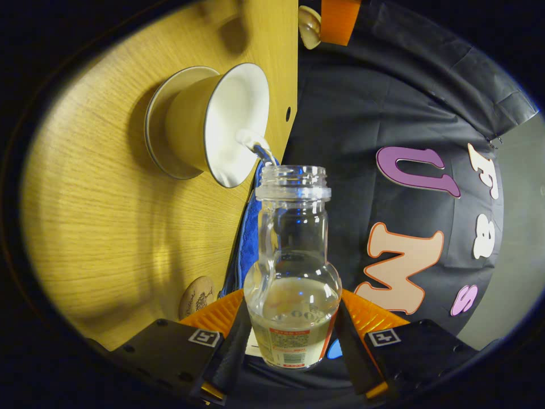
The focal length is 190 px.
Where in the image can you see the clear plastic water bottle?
[293, 267]

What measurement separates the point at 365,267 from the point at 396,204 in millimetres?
271

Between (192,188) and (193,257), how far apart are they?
3.69 inches

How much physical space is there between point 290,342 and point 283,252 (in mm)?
70

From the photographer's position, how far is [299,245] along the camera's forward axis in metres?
0.094

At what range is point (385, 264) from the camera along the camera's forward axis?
1.589 ft

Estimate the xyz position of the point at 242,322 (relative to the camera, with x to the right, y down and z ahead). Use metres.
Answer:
(-0.021, 0.082, 0.089)

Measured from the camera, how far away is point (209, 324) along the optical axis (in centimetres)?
8.0

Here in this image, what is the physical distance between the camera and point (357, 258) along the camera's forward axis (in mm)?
512

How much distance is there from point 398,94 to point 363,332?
102.9 cm

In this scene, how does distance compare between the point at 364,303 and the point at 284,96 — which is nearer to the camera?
the point at 364,303

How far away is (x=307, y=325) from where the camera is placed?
0.081 metres

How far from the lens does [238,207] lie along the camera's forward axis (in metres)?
0.319

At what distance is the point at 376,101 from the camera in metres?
0.606

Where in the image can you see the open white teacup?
[227,125]

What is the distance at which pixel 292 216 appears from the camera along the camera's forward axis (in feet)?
0.300

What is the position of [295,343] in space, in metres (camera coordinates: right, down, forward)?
(0.011, 0.100, 0.082)

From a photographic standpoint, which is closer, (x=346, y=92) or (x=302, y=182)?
(x=302, y=182)

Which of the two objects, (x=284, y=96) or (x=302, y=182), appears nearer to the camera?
(x=302, y=182)
